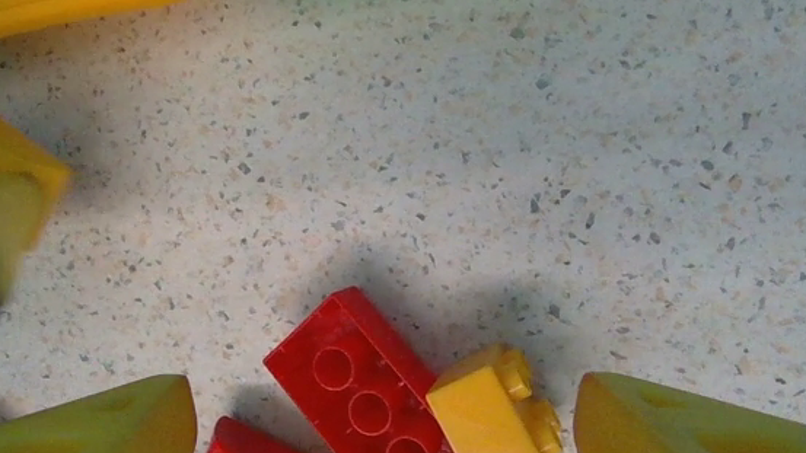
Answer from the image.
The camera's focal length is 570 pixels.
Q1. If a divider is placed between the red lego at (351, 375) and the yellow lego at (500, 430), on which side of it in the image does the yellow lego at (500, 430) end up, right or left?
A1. right

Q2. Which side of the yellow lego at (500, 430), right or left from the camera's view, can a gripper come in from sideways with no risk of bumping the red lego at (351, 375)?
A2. right

